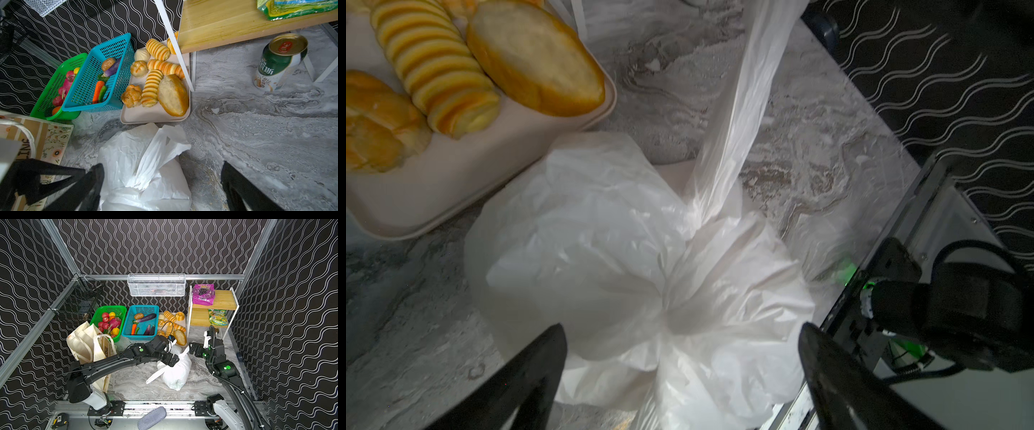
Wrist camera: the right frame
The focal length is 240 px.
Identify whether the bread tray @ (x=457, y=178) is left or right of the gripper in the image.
left

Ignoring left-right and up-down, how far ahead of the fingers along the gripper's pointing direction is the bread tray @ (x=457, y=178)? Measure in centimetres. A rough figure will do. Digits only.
17

